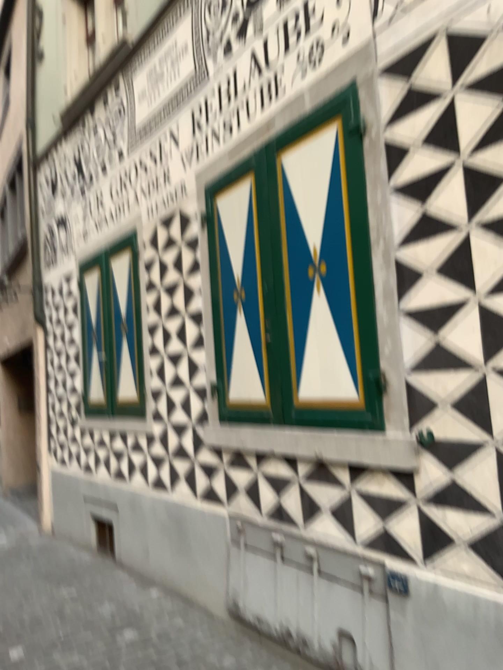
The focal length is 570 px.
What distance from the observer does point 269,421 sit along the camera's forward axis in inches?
126

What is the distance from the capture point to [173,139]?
422 centimetres

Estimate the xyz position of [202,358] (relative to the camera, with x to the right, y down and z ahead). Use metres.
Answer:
(-0.35, 0.18, 3.89)

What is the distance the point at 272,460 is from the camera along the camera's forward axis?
10.6ft

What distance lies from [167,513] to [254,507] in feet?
3.84

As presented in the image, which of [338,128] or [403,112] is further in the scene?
[338,128]

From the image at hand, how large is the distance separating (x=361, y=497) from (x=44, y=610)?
275 centimetres

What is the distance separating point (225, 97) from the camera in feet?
11.7

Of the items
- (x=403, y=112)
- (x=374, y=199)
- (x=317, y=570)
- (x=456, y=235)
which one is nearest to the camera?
(x=456, y=235)

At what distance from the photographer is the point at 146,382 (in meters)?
4.56

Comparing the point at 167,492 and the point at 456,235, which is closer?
the point at 456,235

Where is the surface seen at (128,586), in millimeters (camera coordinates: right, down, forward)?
(-973, 1986, 4434)

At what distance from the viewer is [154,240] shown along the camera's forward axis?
447 cm

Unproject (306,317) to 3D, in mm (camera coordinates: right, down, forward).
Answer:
(277, -84, 2904)

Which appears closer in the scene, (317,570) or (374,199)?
(374,199)

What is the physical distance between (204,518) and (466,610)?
6.84ft

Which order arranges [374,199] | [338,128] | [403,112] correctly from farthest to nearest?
[338,128], [374,199], [403,112]

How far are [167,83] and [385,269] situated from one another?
2776mm

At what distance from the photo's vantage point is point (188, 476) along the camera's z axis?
4.05 m

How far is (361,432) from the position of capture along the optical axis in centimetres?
259

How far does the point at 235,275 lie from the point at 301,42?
4.36 ft

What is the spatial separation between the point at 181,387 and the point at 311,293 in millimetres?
1607

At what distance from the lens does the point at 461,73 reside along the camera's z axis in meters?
2.11
